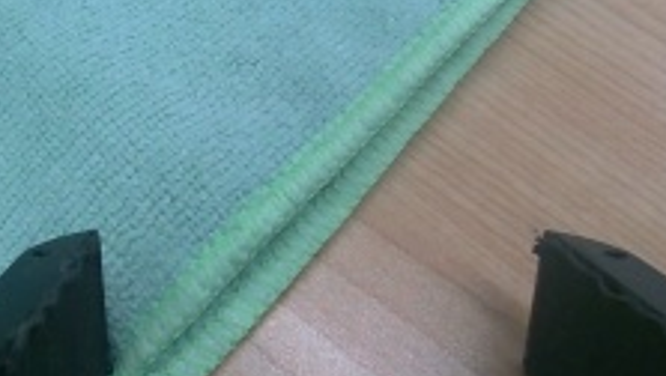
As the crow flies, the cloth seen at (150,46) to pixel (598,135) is 0.087 metres.
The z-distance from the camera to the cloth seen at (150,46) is 0.119 metres.
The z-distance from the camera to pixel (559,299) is 0.085 metres.
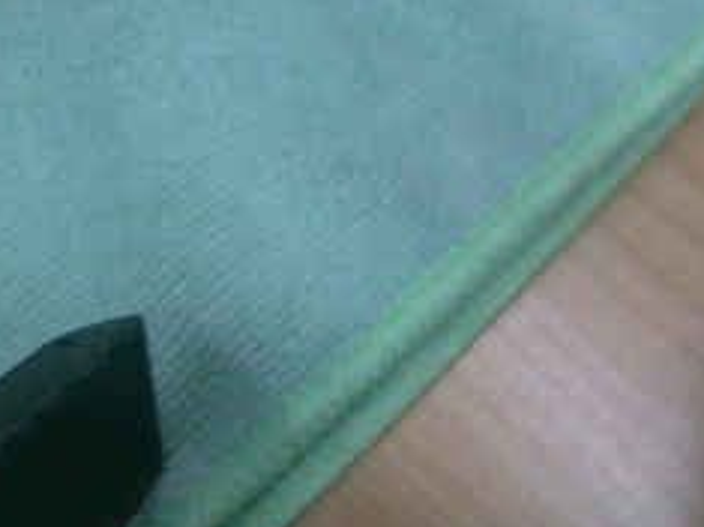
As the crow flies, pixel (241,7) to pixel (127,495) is 0.098 metres.
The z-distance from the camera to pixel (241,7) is 0.136 metres.
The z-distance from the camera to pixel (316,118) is 0.125 metres.
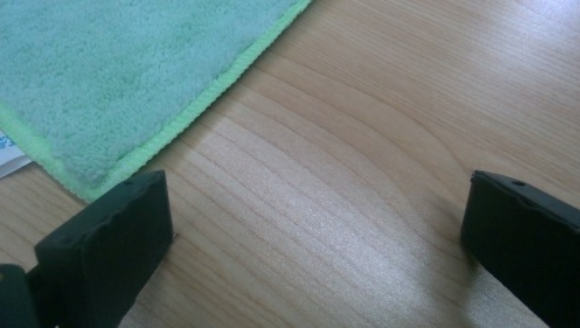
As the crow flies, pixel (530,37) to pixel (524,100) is 0.039 metres.
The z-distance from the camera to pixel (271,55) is 0.131 metres.
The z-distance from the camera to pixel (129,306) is 0.065 metres.
